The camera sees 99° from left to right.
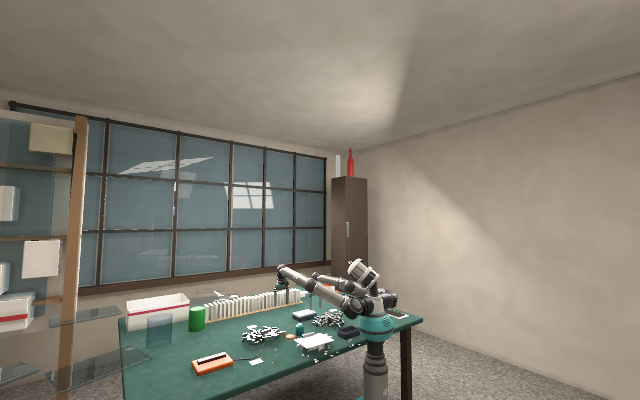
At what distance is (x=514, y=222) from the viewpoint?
309.4cm

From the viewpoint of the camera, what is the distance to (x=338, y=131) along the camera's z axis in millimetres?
4037

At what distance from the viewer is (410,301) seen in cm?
410.2

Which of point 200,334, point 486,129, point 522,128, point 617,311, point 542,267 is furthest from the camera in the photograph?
point 486,129

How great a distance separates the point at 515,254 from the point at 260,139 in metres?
3.732

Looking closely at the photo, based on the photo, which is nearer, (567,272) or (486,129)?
(567,272)

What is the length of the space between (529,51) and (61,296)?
4.208 m

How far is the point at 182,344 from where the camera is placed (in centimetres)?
186.0

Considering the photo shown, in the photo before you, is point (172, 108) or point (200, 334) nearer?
point (200, 334)

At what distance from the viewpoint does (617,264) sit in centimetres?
245.4

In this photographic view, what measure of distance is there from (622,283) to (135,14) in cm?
436.2

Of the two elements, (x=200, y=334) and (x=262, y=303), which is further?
(x=262, y=303)

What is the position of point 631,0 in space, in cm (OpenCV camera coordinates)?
(184.4, -118.1, 162.1)

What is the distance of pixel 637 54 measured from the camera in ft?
7.040

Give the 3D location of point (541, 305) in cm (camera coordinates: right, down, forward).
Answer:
(232.1, 110.5, 286.8)

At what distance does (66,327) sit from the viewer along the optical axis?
214.5 cm

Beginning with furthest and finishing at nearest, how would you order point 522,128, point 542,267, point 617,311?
1. point 522,128
2. point 542,267
3. point 617,311

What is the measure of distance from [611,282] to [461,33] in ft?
8.486

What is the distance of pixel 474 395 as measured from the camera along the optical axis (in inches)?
98.64

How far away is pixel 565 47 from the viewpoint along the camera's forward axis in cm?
206.2

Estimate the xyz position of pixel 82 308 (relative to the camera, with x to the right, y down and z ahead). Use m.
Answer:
(-2.556, 1.168, 2.946)

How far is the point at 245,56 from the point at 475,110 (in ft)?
8.737

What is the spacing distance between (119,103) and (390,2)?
3051 millimetres
